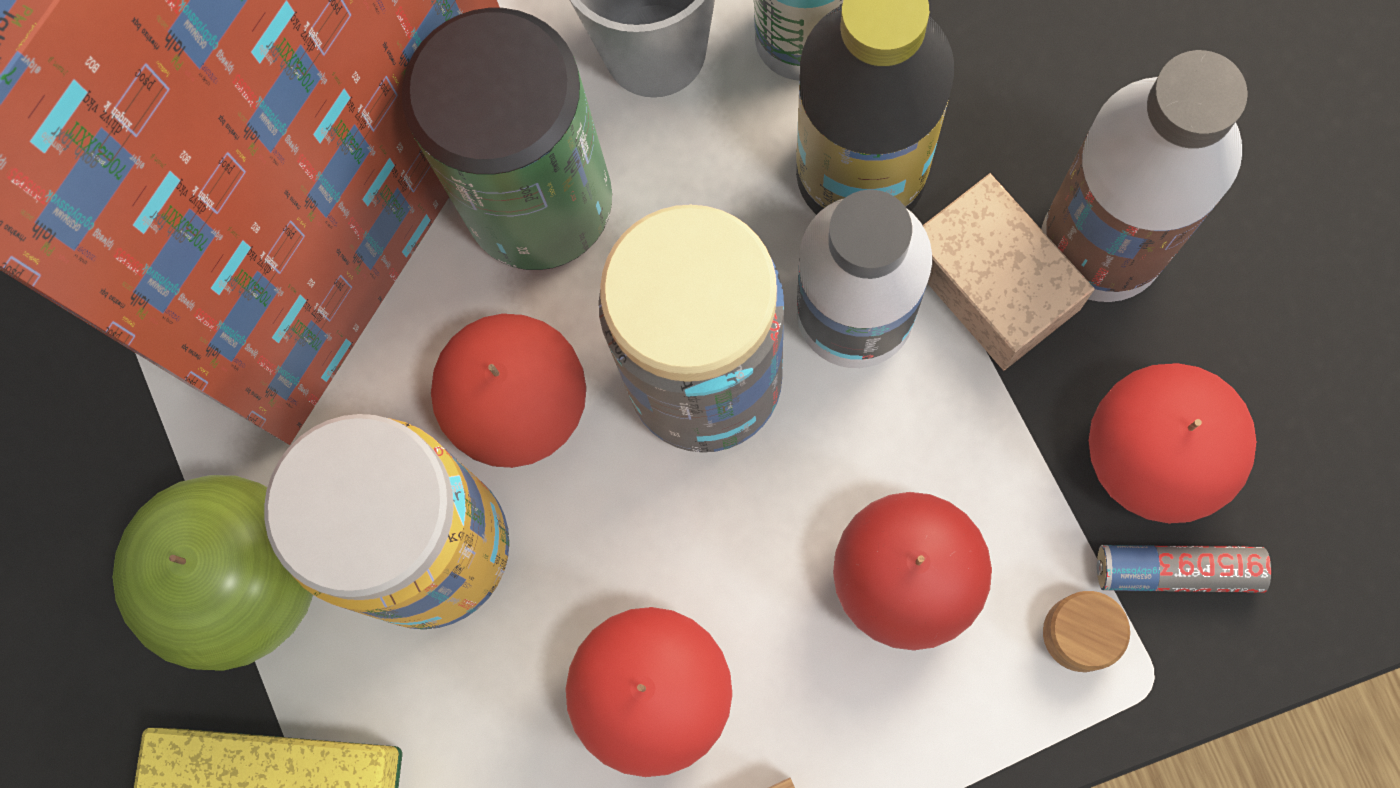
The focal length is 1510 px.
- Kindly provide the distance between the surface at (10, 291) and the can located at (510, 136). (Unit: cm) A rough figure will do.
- 27 cm
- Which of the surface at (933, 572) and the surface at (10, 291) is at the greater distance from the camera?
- The surface at (10, 291)
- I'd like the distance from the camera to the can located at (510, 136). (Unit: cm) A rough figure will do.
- 54 cm
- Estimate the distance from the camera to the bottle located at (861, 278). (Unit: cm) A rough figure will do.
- 56 cm
